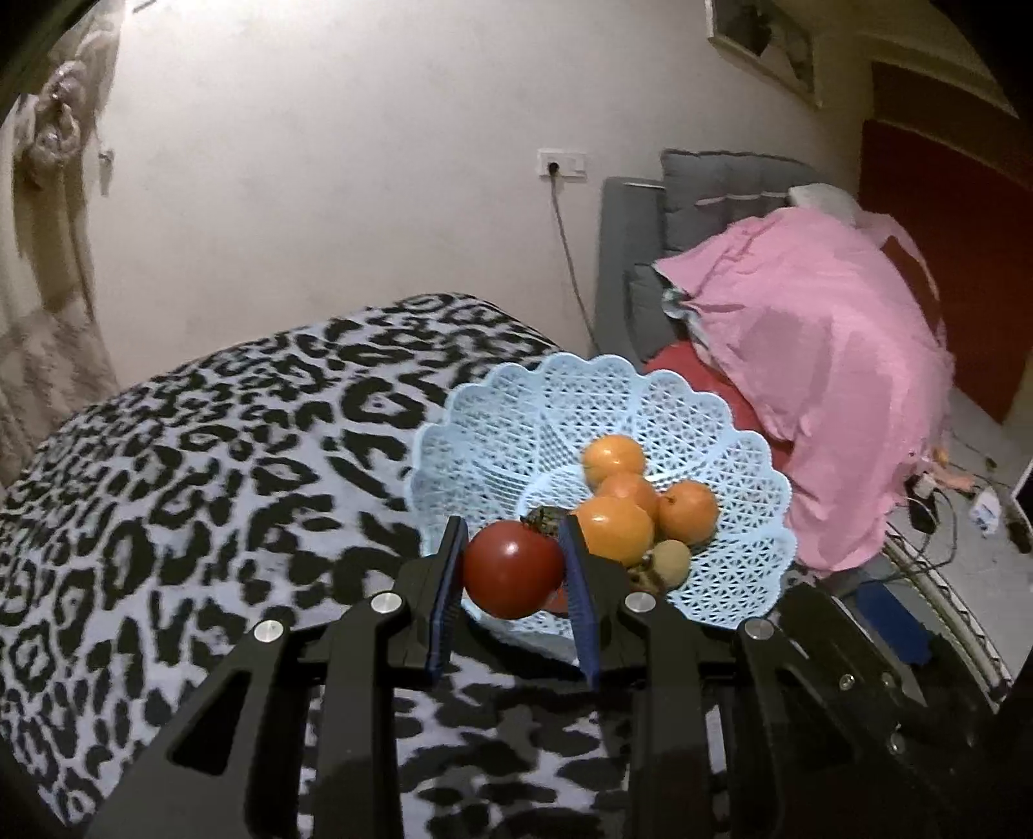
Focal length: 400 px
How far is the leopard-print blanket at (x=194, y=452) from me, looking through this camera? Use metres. 0.26 m
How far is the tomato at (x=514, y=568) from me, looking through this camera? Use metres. 0.10 m
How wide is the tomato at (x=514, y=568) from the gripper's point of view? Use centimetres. 3 cm
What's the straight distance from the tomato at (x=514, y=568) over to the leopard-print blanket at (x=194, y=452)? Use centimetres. 32 cm
